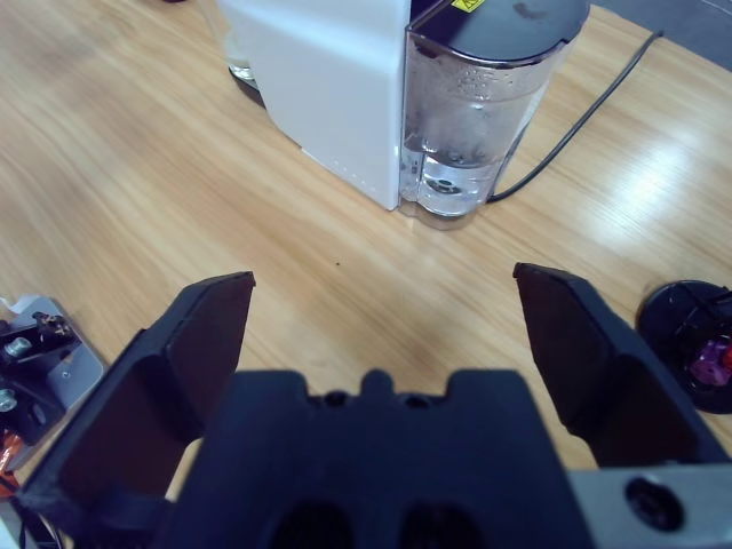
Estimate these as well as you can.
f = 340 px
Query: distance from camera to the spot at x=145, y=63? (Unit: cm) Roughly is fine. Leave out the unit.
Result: 42
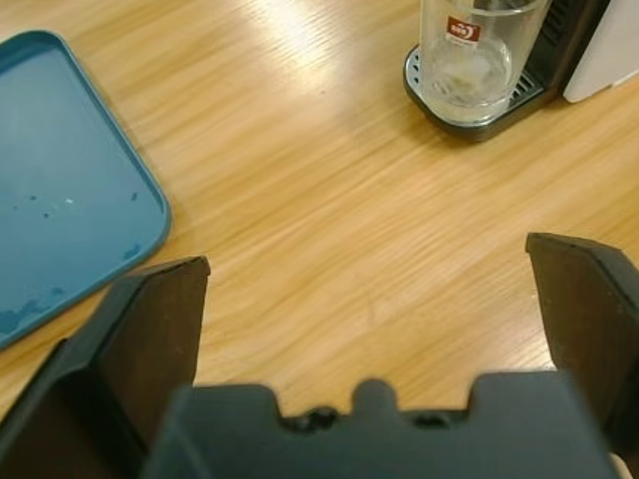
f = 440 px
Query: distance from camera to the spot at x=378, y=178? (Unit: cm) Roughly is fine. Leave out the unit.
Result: 32
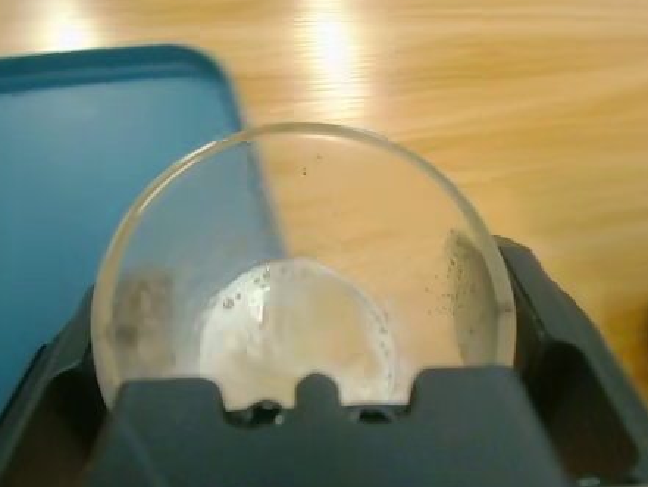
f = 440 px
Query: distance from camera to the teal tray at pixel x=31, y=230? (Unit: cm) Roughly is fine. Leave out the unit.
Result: 22
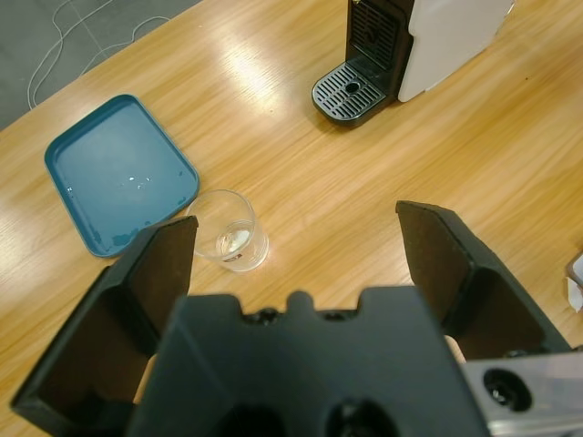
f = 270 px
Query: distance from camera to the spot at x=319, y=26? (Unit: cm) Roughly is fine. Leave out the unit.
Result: 44
